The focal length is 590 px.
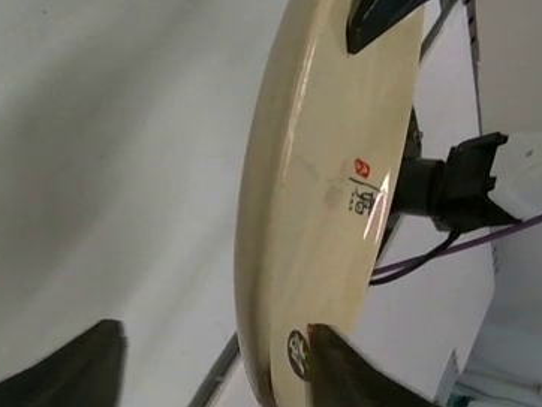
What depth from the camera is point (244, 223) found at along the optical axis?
0.141m

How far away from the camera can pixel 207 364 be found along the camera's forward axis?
448 mm

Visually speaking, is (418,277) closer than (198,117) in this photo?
No

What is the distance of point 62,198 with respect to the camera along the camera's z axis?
324 millimetres

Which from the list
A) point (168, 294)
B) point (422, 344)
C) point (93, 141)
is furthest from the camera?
point (422, 344)

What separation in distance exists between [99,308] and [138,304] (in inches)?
1.29

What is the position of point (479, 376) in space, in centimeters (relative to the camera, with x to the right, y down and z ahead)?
(88.4, 73.4, 247.8)

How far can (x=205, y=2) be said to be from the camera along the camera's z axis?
0.408 meters

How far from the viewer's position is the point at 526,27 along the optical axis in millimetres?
795

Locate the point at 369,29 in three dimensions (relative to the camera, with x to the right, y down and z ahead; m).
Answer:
(0.030, -0.053, 0.189)

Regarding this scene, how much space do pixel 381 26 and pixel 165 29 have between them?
0.719 feet

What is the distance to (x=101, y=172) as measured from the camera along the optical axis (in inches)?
13.61

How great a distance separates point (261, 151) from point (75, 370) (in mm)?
65

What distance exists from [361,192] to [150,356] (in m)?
0.230

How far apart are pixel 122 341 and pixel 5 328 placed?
7.57 inches

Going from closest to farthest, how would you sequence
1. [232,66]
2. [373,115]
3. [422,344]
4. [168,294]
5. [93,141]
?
[373,115]
[93,141]
[168,294]
[232,66]
[422,344]

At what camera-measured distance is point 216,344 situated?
0.454m

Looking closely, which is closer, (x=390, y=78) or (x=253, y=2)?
(x=390, y=78)

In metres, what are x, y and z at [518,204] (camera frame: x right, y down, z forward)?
(0.222, 0.002, 0.545)

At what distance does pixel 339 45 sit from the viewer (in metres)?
0.190

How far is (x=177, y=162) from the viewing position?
1.308 ft

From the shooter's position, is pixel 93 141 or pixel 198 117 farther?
pixel 198 117

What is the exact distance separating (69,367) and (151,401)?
0.319 m
